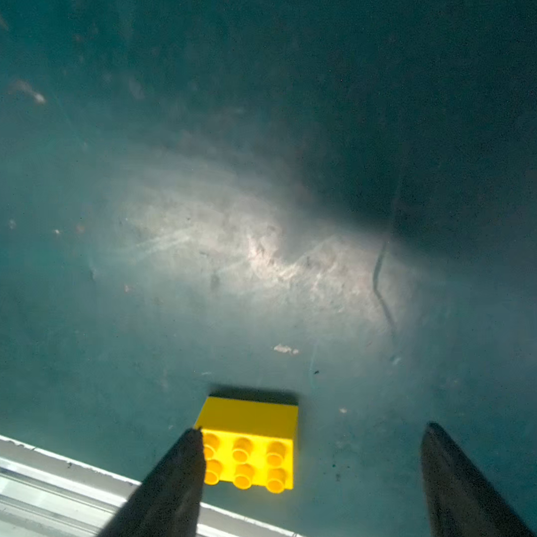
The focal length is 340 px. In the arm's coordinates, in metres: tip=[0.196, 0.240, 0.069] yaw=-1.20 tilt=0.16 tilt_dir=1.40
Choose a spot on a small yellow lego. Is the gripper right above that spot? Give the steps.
Small yellow lego: pixel (248, 429)
Going straight down, the gripper lands at: (318, 325)
Offset right in the picture ≈ -0.030 m
Offset up in the picture ≈ -0.044 m
Picture right, in the arm's axes = (cos(yaw), sin(yaw)) = (cos(-1.20), sin(-1.20)) = (0.362, -0.932)
Picture up, in the arm's axes = (-sin(yaw), cos(yaw)) = (0.932, 0.362)
Move = offset right · picture right + offset up · picture up = -0.030 · (0.362, -0.932) + (-0.044) · (0.932, 0.362) = (-0.052, 0.012) m
New position = tip + move = (0.196, 0.240) + (-0.052, 0.012) = (0.144, 0.252) m
Length of the move = √((-0.052)² + 0.012²) = 0.053 m
Lined up (within 0.02 m)? 0.053 ≥ 0.02, so no
